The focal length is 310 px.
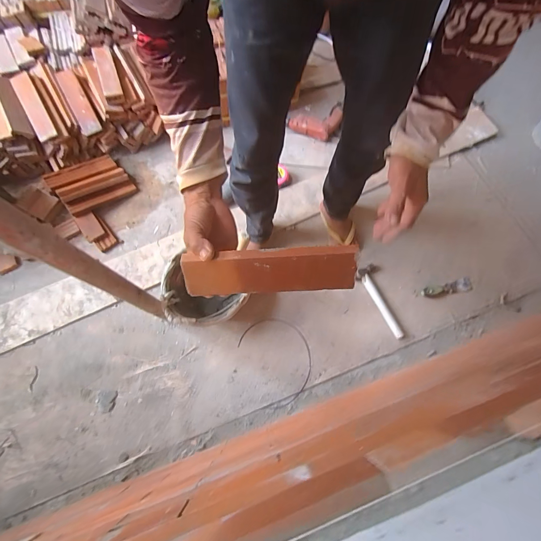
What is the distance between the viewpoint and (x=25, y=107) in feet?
3.35

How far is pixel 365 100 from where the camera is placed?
2.152 ft

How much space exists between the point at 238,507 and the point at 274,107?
2.045ft

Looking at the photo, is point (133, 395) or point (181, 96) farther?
point (133, 395)

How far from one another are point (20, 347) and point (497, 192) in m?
1.76

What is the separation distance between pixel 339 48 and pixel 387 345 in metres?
0.81

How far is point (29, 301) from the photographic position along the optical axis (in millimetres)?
1000

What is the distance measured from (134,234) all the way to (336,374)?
83.1 centimetres

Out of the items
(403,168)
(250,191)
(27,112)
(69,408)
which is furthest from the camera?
(27,112)

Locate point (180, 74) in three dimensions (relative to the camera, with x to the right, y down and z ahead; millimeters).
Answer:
(-117, -255, 402)

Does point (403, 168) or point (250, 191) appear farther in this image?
point (250, 191)

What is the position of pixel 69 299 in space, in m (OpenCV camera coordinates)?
(-0.652, 0.093, 1.000)

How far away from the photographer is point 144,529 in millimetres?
363

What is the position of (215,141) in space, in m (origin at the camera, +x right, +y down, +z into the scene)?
(-0.080, -0.189, 0.450)

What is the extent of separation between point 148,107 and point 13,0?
0.70 meters

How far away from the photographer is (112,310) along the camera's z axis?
3.252ft

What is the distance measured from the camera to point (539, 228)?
117.7 centimetres

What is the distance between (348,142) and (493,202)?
2.656 ft

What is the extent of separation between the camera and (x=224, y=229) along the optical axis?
45.9 centimetres

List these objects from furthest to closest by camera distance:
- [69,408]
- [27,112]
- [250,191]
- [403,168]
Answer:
[27,112] → [69,408] → [250,191] → [403,168]

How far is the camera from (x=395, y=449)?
0.30 metres

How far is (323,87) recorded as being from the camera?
4.327 feet
